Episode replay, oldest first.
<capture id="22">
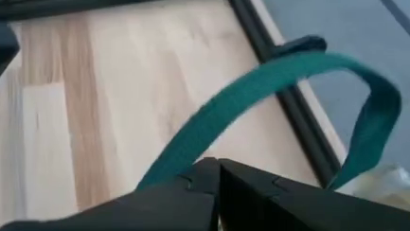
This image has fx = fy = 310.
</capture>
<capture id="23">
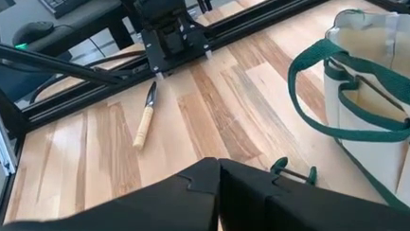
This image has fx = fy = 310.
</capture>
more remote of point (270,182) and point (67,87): point (67,87)
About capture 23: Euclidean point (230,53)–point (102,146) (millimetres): 297
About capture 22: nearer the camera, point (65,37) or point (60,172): point (60,172)
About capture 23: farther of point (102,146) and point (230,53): point (230,53)
